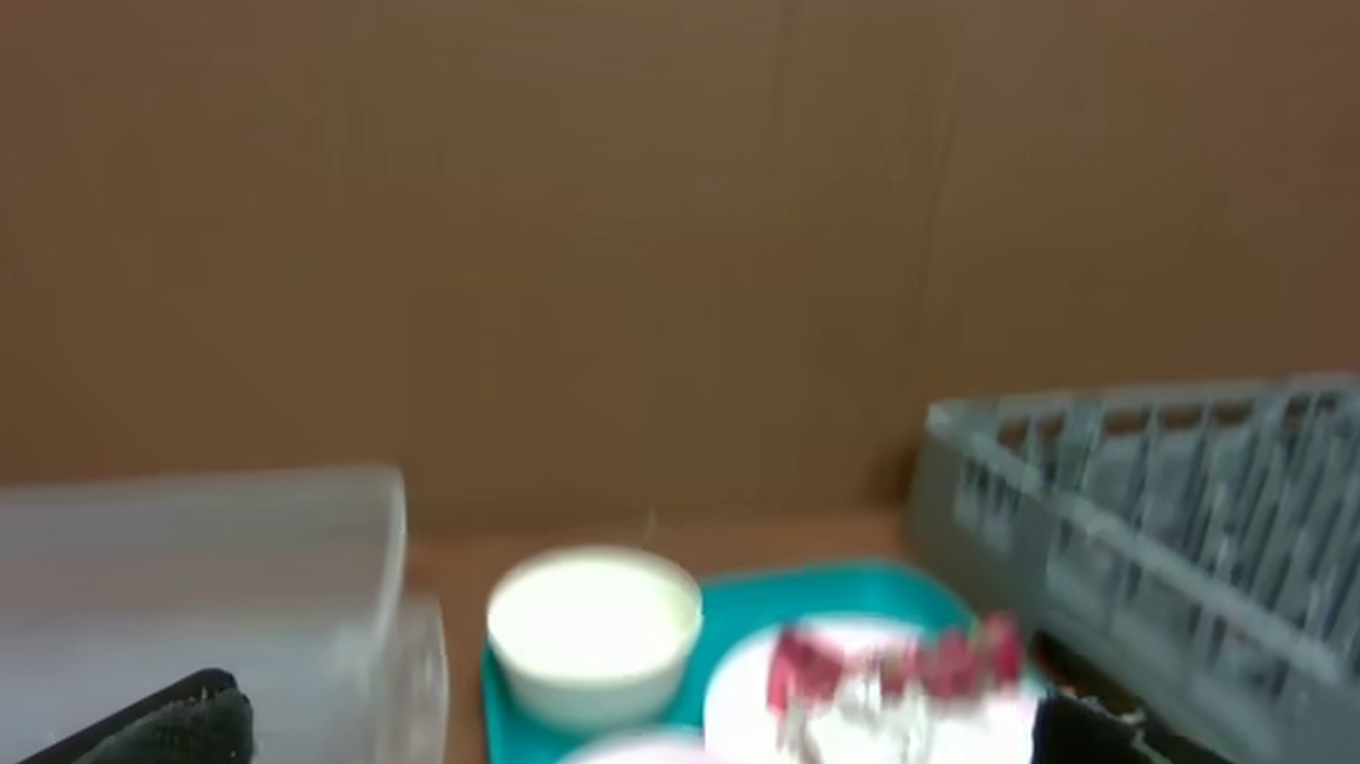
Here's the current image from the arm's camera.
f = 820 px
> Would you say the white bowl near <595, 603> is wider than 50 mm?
yes
